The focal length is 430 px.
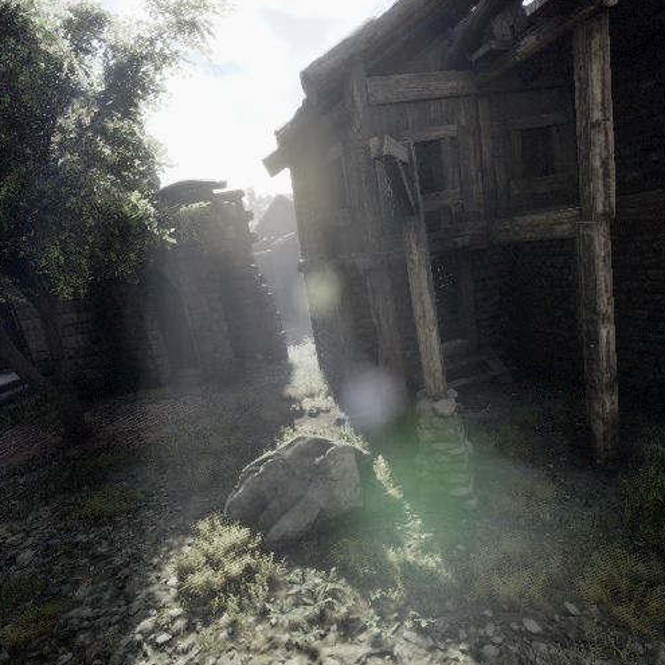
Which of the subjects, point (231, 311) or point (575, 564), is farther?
point (231, 311)

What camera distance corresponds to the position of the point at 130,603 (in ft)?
17.0

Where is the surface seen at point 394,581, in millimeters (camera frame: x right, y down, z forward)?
(739, 2958, 5058)

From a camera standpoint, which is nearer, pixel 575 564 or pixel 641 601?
pixel 641 601

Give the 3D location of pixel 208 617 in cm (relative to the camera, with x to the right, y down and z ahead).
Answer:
(-137, 318, 477)

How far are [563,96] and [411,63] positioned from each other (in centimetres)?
525

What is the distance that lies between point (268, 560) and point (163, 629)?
1377 mm

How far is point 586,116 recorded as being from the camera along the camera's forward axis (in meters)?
5.89

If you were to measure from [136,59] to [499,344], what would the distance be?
36.5 ft

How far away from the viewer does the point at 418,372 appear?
1085 cm

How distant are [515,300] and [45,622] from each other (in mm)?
11225

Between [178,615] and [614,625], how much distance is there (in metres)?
4.59

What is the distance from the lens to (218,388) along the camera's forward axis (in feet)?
46.3

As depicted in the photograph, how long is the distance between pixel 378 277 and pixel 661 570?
5.64m

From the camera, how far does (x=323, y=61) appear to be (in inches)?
281

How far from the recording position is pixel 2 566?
247 inches

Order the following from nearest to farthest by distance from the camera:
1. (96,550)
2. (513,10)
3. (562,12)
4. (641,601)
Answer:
(641,601) < (562,12) < (96,550) < (513,10)

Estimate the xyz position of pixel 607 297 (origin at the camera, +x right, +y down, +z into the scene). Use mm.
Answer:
(4048, -510, 6249)

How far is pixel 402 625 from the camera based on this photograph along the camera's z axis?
450 cm

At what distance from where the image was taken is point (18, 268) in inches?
421

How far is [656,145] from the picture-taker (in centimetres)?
722

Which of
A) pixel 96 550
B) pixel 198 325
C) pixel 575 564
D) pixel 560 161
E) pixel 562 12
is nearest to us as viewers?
pixel 575 564

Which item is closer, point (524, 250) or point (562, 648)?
point (562, 648)
